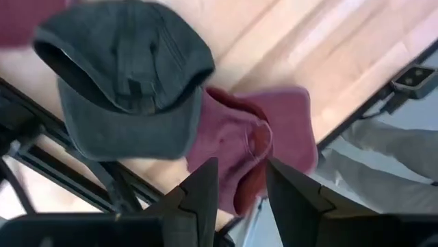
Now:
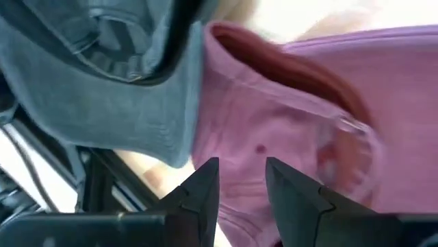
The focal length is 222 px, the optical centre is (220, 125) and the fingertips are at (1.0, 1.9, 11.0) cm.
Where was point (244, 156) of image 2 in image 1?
[215, 146]
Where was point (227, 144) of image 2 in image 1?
[206, 141]
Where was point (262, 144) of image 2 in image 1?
[222, 138]
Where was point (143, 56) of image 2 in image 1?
[156, 99]
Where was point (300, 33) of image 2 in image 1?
[233, 84]
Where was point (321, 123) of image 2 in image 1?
[248, 123]
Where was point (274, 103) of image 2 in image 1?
[229, 117]
